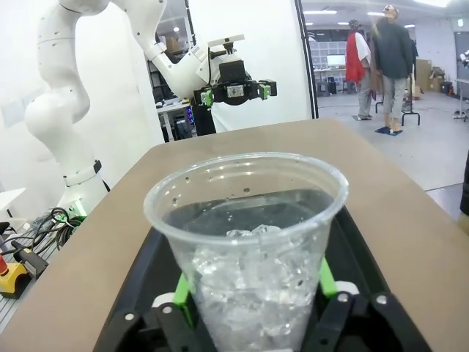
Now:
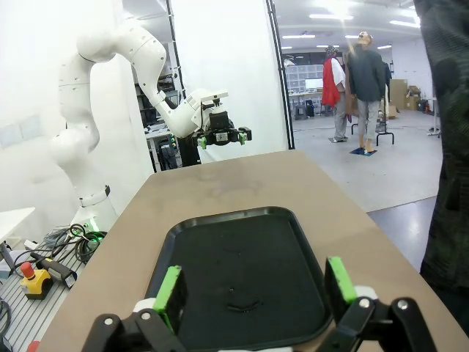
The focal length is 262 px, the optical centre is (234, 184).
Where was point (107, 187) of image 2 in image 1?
[97, 162]
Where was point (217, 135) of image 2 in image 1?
[228, 88]
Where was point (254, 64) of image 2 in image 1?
[275, 31]
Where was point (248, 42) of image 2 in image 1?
[268, 9]
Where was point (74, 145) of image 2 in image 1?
[52, 111]
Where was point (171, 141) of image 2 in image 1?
[188, 116]
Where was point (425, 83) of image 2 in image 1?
[449, 65]
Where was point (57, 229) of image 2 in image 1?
[47, 213]
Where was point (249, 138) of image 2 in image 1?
[273, 93]
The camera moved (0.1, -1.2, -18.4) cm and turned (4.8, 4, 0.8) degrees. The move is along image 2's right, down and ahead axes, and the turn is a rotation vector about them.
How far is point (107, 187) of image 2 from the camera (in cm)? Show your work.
Same point in image 1: (97, 162)
Lens distortion: too large to triangulate
Depth by eye ≈ 83.8 cm
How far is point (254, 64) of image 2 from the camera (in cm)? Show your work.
Same point in image 1: (275, 31)
Lens distortion: too large to triangulate
Depth by eye ≈ 216.6 cm
